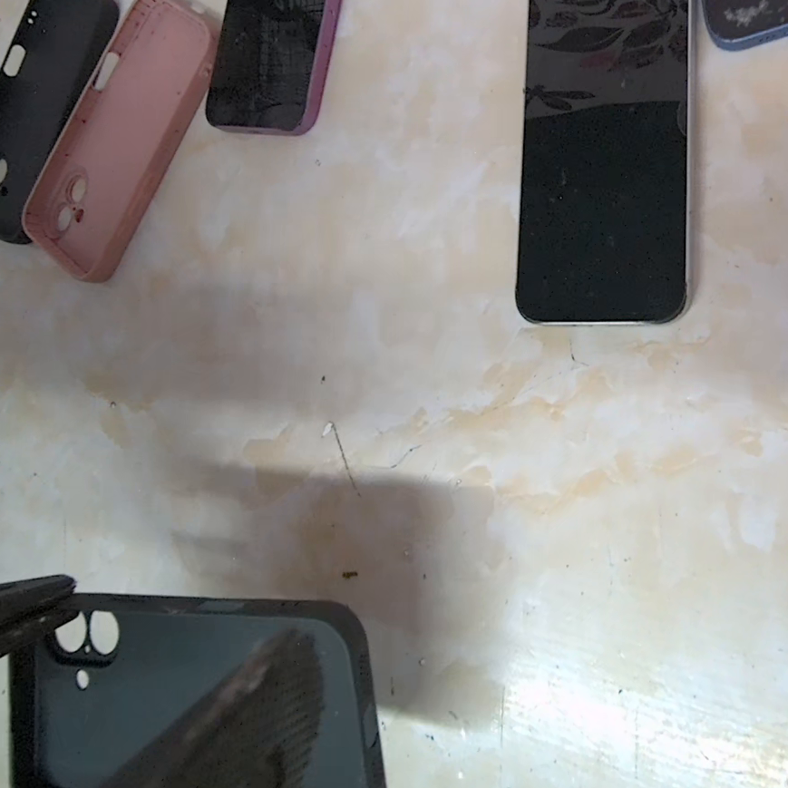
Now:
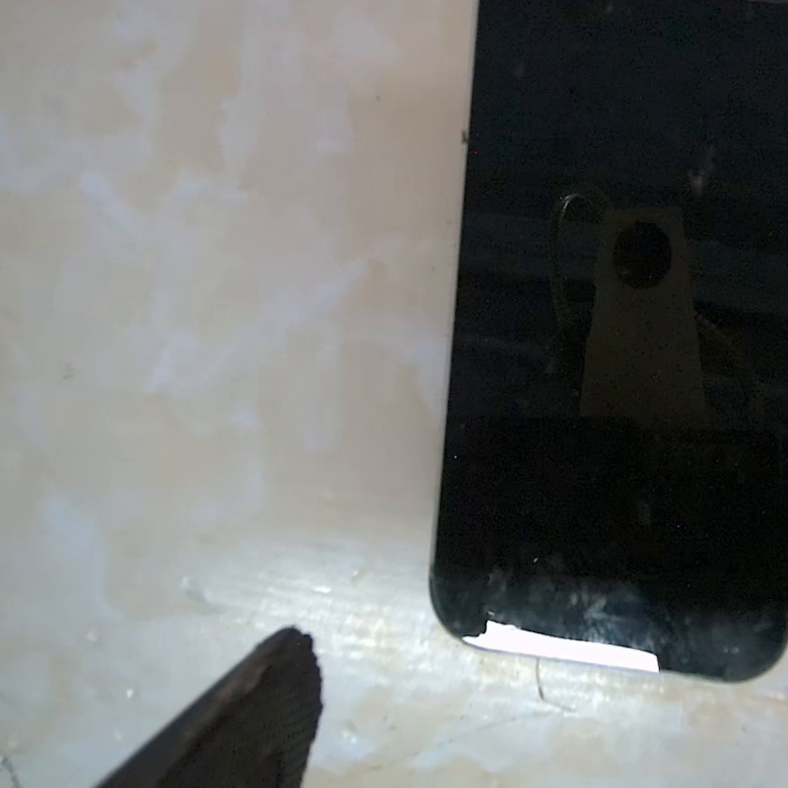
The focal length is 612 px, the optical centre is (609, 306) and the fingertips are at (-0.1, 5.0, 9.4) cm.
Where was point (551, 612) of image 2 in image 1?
[571, 298]
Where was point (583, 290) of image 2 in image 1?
[575, 144]
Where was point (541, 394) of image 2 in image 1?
[560, 195]
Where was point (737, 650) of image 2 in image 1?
[659, 301]
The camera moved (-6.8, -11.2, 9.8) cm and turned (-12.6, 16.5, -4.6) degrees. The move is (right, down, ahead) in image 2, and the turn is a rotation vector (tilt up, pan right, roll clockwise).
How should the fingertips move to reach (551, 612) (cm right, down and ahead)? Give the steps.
Match in image 1: (571, 298)
Lens distortion: small
Without the rotation = (571, 298) rotated by (12.6, -16.5, 4.6) degrees = (388, 144)
Shift in y = 144 - 612 = -468 px
Pixels from centre = 144 - 306 = -162 px
Depth = (focal length * move down - pixels from centre * move ahead) / shift = (612 * (-11.2) - (-162) * 9.8) / (-468) = (-6854.4 - (-1587.6)) / (-468) = -5266.8 / (-468) = 11.3 cm
Right of the camera: about -1.0 cm
Down from the camera: about 5.3 cm
Offset = (right, down, depth) - fingertips = (-1.0, 5.3, 11.3) - (-0.1, 5.0, 9.4) = (-0.9, 0.3, 1.9) cm
Between the fingers? maybe
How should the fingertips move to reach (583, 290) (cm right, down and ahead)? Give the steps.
Match in image 1: (575, 144)
Lens distortion: small
Without the rotation = (575, 144) rotated by (12.6, -16.5, 4.6) degrees = (399, -38)
Shift in y = -38 - 290 = -328 px
Pixels from centre = -38 - 306 = -344 px
Depth = (focal length * move down - pixels from centre * move ahead) / shift = (612 * (-11.2) - (-344) * 9.8) / (-328) = (-6854.4 - (-3371.2)) / (-328) = -3483.2 / (-328) = 10.6 cm
Right of the camera = (x - centre x) * depth / focal length = (583 - 609) * 10.6 / 612 = -0.5 cm
Down from the camera = (y - centre y) * depth / focal length = (290 - 306) * 10.6 / 612 = -0.3 cm
Offset = (right, down, depth) - fingertips = (-0.5, -0.3, 10.6) - (-0.1, 5.0, 9.4) = (-0.4, -5.3, 1.2) cm
Between the fingers? no
